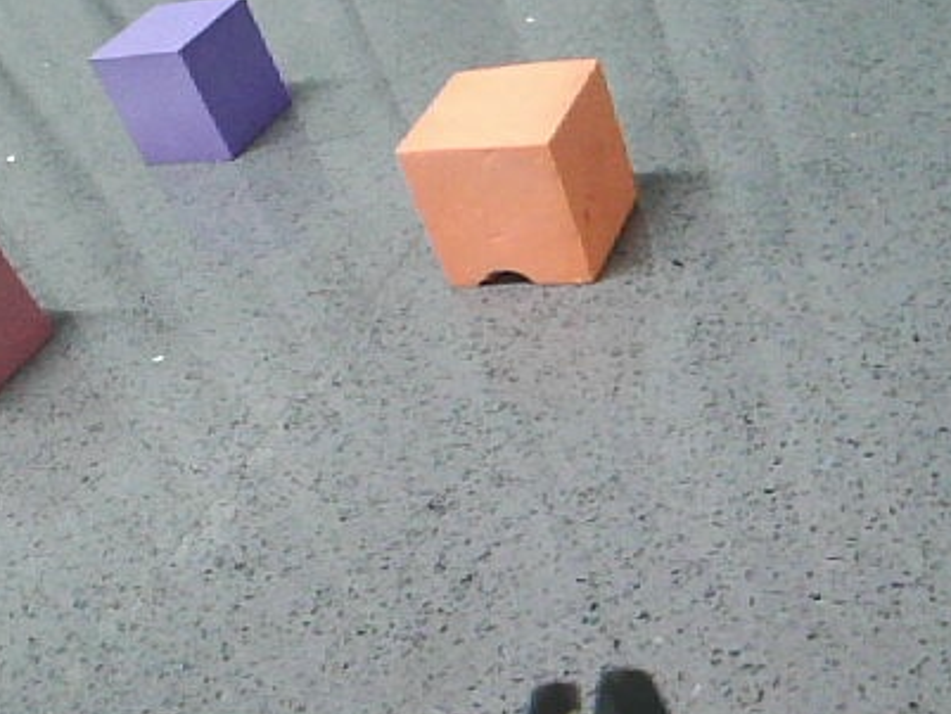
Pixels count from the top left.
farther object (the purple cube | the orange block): the purple cube
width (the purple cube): 81 mm
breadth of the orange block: 87 mm
